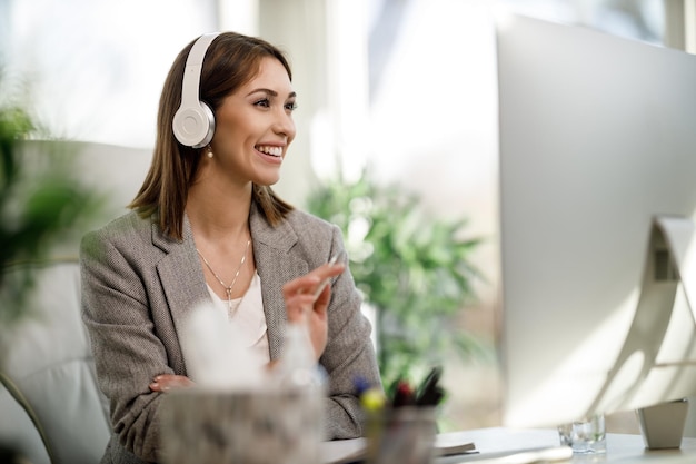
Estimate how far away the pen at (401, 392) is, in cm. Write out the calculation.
Edges: (403, 379), (403, 407)
Physical span across the view ≈ 3.3 cm
Span in pixels = 407 − 379 = 28 px
Focal length ≈ 1780 px
Depth = focal length × physical span / span in pixels = 1780 × 3.3 / 28 = 209.8 cm
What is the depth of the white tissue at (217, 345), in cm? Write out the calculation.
Edges: (192, 306), (260, 387)
Physical span across the view ≈ 12.0 cm
Span in pixels = √((260 − 192)² + (387 − 306)²) = 106 px
Depth = focal length × physical span / span in pixels = 1780 × 12.0 / 106 = 201.5 cm
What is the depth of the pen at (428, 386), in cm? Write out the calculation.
Edges: (439, 366), (426, 406)
Physical span across the view ≈ 5.2 cm
Span in pixels = √((439 − 426)² + (406 − 366)²) = 42 px
Depth = focal length × physical span / span in pixels = 1780 × 5.2 / 42 = 220.4 cm
